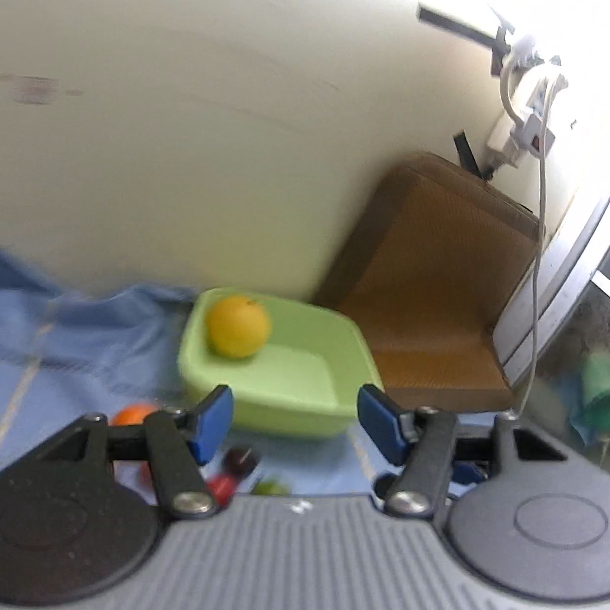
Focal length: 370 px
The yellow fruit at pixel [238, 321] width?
64 millimeters
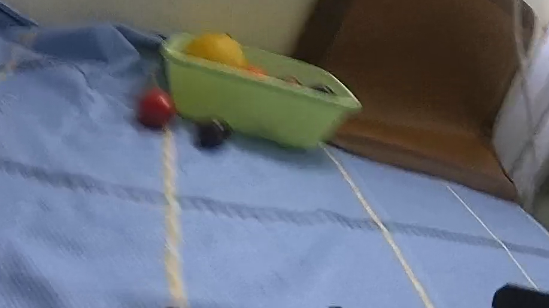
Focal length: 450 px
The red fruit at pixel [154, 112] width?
29 millimeters
